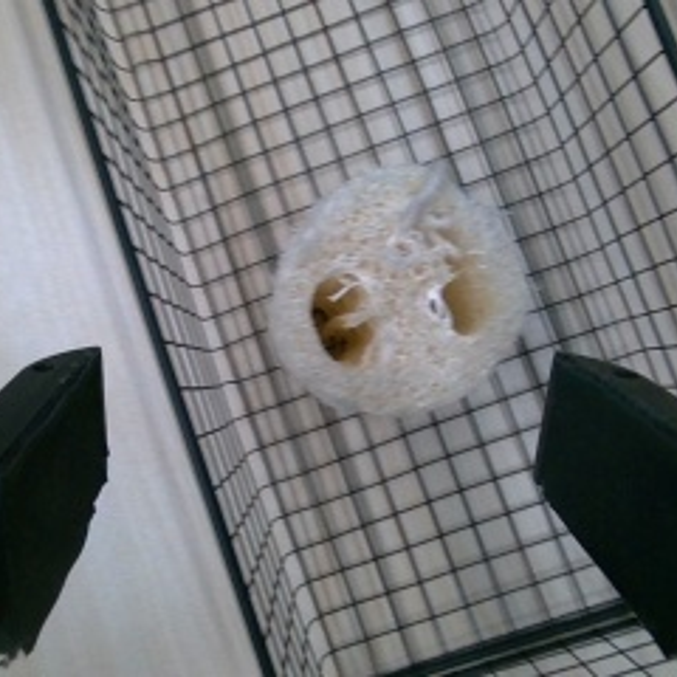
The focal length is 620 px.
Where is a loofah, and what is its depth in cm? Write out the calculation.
Pixel: (401, 289)
Edge pixels: (313, 390), (477, 207)
Span in the image = √((477 − 313)² + (390 − 207)²) = 246 px
True span ≈ 5.9 cm
Depth = focal length × true span ÷ span in the image = 620 × 5.9 ÷ 246 = 14.9 cm
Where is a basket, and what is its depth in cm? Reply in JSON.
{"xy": [413, 571], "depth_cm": 22.3}
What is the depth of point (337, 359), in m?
0.155
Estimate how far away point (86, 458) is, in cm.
9.0
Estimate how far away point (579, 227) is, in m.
0.224
